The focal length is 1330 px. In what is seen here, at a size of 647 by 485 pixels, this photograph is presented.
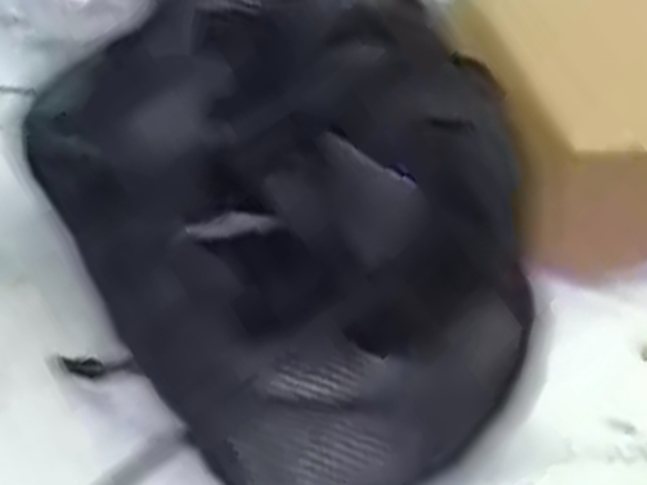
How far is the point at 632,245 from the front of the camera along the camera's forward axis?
536 millimetres

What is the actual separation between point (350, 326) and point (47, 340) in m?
0.11

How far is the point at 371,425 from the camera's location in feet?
1.50

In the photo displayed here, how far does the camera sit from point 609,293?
1.729 feet

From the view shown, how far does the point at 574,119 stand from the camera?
72.1cm

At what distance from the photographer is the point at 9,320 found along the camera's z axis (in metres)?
0.48

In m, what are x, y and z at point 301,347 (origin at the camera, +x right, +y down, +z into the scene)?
(-0.008, 0.036, 0.457)

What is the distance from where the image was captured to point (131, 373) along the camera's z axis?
465mm

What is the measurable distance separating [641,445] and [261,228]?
154 millimetres

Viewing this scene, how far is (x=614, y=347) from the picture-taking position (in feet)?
1.67

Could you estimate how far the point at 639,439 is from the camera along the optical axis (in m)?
0.48

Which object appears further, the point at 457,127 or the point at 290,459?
the point at 457,127

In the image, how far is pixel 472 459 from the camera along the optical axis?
1.490ft

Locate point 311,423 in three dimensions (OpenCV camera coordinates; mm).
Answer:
(-4, 61, 452)

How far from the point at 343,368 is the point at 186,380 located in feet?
0.18

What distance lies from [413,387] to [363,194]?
0.235ft

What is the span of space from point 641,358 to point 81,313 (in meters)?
0.21

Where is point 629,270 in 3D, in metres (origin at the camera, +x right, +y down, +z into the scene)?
(0.120, 0.011, 0.535)

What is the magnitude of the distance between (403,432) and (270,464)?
1.96 inches
